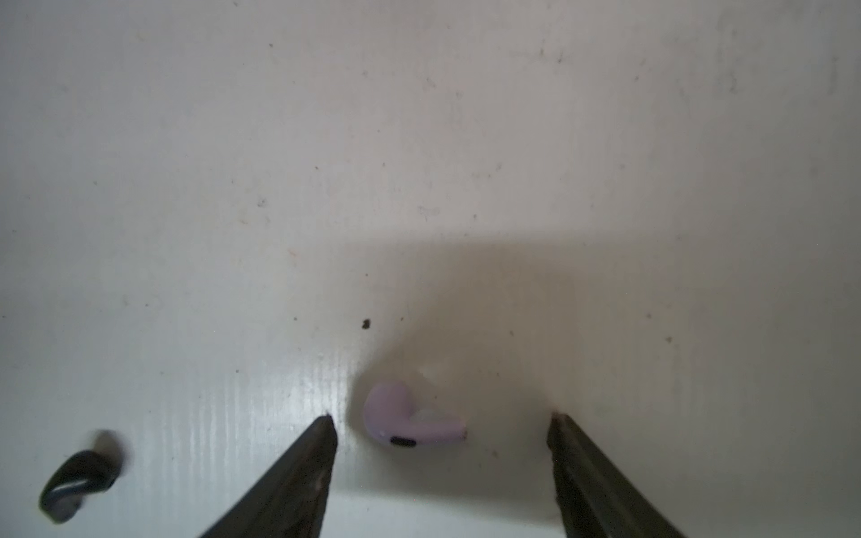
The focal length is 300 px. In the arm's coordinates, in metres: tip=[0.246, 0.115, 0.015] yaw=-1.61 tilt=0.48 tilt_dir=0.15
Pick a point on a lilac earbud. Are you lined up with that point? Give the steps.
Lilac earbud: pixel (396, 414)
Where the gripper would land: (439, 422)
Error right in the image ≈ -0.014 m
Error up in the image ≈ 0.002 m
Image right, in the arm's axes = (cos(yaw), sin(yaw)) = (cos(-1.61), sin(-1.61)) = (-0.039, -0.999)
Image up, in the arm's axes = (-sin(yaw), cos(yaw)) = (0.999, -0.039)
Move = error right × image right + error up × image up = -0.014 × (-0.039, -0.999) + 0.002 × (0.999, -0.039) = (0.003, 0.014) m
Goal = tip + move = (0.246, 0.115) + (0.003, 0.014) = (0.249, 0.129) m
Length of the move = √(0.003² + 0.014²) = 0.014 m
Lined up (within 0.02 m)? 0.014 < 0.02, so yes
